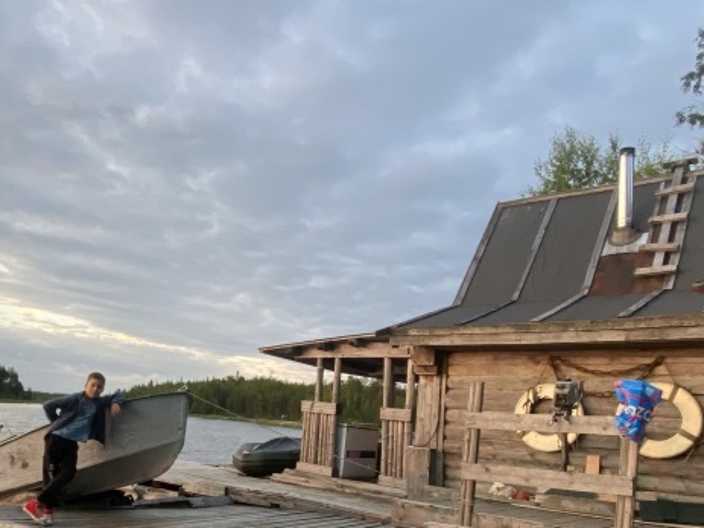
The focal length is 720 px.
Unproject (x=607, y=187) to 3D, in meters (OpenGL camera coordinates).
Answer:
(4.33, 1.17, -13.12)

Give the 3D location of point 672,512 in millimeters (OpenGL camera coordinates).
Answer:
(4151, -3271, -9287)

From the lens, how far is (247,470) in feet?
51.4

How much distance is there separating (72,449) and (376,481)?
7.89 meters

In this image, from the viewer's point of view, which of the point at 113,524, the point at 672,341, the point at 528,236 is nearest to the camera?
the point at 113,524

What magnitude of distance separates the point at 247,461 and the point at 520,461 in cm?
734

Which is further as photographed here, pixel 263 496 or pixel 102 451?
pixel 263 496

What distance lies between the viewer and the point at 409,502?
847 cm

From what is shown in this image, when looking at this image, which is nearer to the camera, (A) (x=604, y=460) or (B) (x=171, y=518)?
(B) (x=171, y=518)

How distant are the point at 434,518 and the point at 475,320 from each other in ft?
11.2

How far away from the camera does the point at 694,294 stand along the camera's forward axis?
996 centimetres

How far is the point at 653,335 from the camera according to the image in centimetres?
863

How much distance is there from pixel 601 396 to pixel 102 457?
6419 mm

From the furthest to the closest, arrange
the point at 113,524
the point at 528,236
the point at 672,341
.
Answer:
1. the point at 528,236
2. the point at 672,341
3. the point at 113,524

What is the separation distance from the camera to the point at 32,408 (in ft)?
194

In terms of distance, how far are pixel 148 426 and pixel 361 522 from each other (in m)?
2.96

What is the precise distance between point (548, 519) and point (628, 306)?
122 inches

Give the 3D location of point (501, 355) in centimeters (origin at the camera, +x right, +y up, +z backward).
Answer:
(209, -137, -1035)

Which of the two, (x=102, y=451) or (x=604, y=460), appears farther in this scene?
(x=604, y=460)

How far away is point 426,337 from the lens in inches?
399

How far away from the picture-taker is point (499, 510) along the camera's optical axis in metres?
9.18

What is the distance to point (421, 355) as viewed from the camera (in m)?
10.7

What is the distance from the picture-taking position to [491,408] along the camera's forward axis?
10291mm
